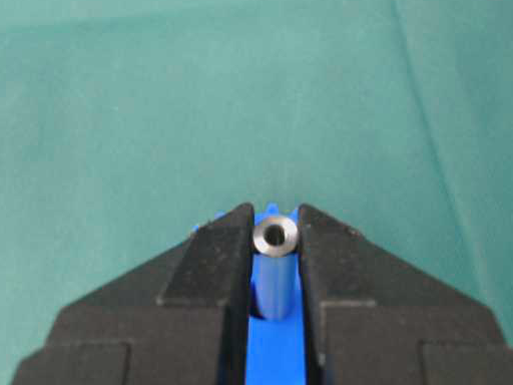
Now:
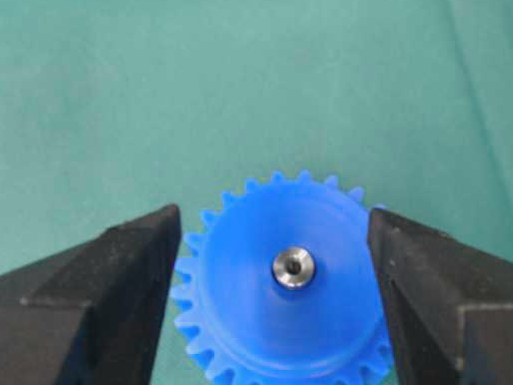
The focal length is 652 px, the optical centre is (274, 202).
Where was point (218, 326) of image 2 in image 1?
hidden
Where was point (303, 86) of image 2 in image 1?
[267, 117]
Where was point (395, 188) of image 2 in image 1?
[353, 214]
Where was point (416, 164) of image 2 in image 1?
[373, 191]
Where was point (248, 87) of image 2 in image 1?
[216, 117]
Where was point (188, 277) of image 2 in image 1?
hidden
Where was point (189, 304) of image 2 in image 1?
hidden
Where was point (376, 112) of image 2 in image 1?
[336, 142]
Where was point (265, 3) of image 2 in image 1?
[232, 38]
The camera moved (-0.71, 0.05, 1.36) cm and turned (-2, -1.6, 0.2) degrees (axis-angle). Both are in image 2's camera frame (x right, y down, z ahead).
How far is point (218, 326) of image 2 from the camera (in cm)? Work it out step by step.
Match in image 1: hidden, so can't triangulate
Depth by eye ≈ 18.9 cm
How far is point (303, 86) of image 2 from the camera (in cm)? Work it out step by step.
Match in image 1: (267, 117)
Lens distortion: small
With the camera's turn undone = (267, 117) rotated by (2, 1.6, -0.2) degrees = (285, 94)
Parallax in x = 285 - 303 = -18 px
Pixels from centre = 285 - 274 = 11 px
Depth = (focal length · move right - pixels from centre · move ahead) / parallax = (652 · (-0.71) - 11 · 1.36) / (-18) = (-462.92 - 14.96) / (-18) = -477.88 / (-18) = 26.5 cm
